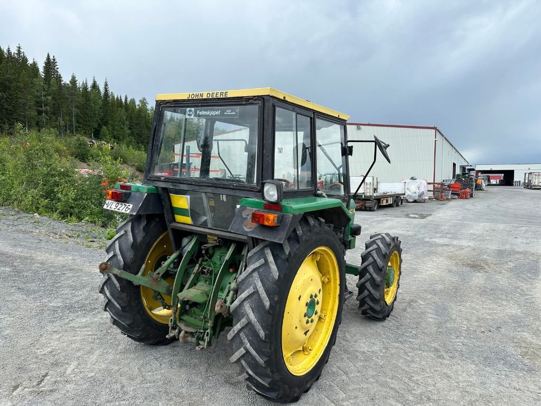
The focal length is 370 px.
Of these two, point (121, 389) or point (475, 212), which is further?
point (475, 212)

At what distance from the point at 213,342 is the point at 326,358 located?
1.20 metres

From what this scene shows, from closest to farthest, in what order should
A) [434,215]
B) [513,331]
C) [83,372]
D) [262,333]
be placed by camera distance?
[262,333], [83,372], [513,331], [434,215]

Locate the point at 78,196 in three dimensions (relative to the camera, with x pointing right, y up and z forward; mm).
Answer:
(-5452, 172, 10516)

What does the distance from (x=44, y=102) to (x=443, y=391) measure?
86165 millimetres

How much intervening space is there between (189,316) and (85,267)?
369 centimetres

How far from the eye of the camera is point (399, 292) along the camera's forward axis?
5.82 meters

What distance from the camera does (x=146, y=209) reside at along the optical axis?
3527mm

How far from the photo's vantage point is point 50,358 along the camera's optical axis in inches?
134

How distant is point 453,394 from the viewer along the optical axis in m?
3.12

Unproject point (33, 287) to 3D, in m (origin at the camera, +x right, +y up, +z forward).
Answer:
(-3.28, -1.17, 5.12)

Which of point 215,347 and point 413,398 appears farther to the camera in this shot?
point 215,347

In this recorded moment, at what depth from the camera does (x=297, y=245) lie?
291 cm

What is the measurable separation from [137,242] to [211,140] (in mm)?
1205

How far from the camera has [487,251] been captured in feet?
29.5

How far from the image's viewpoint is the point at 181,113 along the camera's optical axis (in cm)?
365

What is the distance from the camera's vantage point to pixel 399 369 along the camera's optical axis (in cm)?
347

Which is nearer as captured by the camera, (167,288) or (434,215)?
(167,288)

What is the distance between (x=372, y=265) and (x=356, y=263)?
3229mm

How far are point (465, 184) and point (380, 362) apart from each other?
3250 cm

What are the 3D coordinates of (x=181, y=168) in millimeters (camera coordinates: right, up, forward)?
(-866, 336, 3602)

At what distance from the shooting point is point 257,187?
3.06 m

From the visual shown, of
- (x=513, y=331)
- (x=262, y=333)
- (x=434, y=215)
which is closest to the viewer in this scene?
(x=262, y=333)
